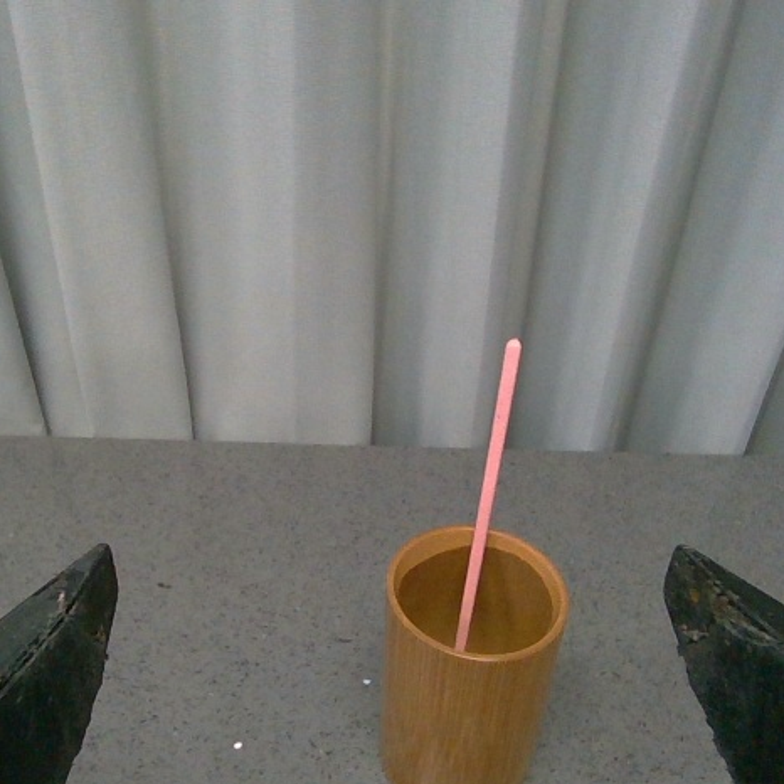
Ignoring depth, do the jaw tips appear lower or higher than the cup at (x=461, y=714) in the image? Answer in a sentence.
The jaw tips are higher in the image.
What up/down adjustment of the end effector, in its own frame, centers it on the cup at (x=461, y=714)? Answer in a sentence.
In the gripper's own frame, the cup at (x=461, y=714)'s up/down displacement from the approach line is 0.188 m down.
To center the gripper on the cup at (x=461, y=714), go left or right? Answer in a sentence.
Horizontally, the cup at (x=461, y=714) is offset from the gripper to the right.
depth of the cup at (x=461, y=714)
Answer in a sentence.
In this image, the depth of the cup at (x=461, y=714) is roughly 0.288 m.
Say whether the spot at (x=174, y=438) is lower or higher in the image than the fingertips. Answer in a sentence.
The spot at (x=174, y=438) is higher in the image.
